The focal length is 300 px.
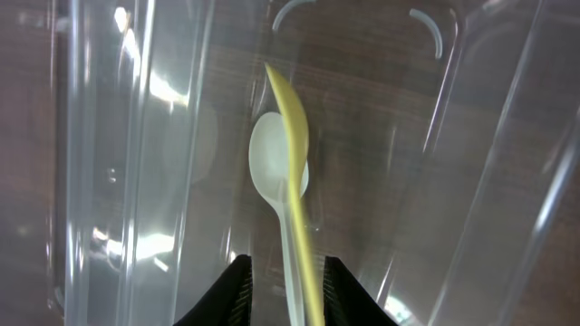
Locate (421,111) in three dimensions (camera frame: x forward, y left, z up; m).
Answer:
(0.176, -0.081, 0.030)

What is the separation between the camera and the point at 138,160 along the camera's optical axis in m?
0.22

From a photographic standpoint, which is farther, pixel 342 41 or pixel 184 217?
pixel 184 217

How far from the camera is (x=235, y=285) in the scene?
0.07m

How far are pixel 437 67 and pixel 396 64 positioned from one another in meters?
0.02

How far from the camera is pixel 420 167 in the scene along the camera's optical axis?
0.598 feet

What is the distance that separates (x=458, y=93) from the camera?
0.17 meters

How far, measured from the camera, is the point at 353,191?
192 mm

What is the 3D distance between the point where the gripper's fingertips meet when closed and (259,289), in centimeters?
13.9

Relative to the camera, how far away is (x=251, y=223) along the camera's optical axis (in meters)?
0.21

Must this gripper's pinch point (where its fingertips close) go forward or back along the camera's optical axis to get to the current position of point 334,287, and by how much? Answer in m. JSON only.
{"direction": "back", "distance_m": 0.022}

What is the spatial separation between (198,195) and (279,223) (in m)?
0.06

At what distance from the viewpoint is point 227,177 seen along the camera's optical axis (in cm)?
20.5

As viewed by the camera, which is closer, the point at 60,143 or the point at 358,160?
the point at 358,160

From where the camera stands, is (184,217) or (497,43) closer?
(497,43)

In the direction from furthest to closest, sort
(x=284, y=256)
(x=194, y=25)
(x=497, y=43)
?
(x=284, y=256) > (x=194, y=25) > (x=497, y=43)

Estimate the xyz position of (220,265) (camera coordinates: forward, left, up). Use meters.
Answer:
(0.220, 0.050, -0.078)

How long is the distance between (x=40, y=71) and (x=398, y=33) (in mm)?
253

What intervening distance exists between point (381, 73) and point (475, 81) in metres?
0.05

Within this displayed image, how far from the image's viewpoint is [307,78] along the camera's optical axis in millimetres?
183

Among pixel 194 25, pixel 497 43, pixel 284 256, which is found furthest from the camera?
pixel 284 256

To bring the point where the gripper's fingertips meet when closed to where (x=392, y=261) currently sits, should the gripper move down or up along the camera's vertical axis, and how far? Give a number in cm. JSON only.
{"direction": "down", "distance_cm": 3.2}

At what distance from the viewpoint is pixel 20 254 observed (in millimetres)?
254

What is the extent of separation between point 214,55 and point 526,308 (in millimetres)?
259

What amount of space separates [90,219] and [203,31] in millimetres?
173

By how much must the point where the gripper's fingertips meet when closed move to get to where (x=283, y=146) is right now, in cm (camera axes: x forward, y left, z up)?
(8.3, 0.2, 4.4)

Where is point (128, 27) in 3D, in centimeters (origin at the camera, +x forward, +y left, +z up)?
(19.7, 10.8, 9.1)
